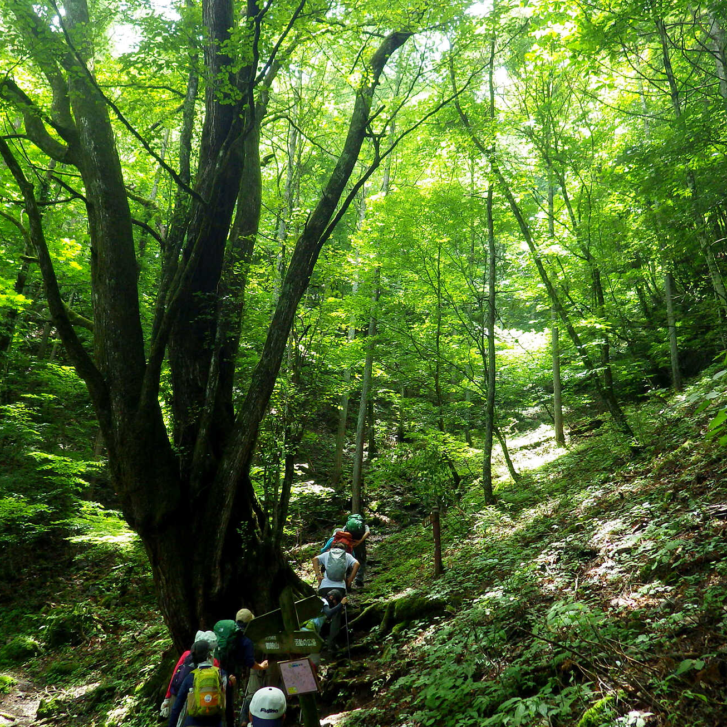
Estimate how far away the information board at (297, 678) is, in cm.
379.7
